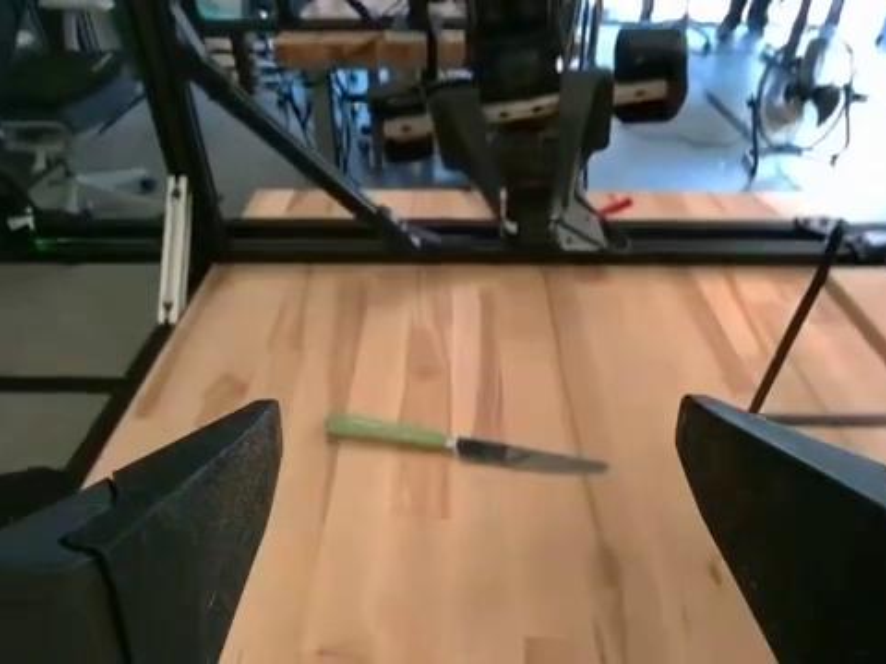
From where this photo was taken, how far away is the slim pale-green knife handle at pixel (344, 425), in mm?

478 mm, roughly.

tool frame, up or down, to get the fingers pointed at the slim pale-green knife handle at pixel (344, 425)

It's down in the gripper's frame.

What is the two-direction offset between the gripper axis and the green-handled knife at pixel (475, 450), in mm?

The gripper should go 18 mm to the right and 195 mm down.

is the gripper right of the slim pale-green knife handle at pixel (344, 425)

Yep.

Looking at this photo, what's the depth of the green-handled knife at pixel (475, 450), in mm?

Estimated at 463 mm.

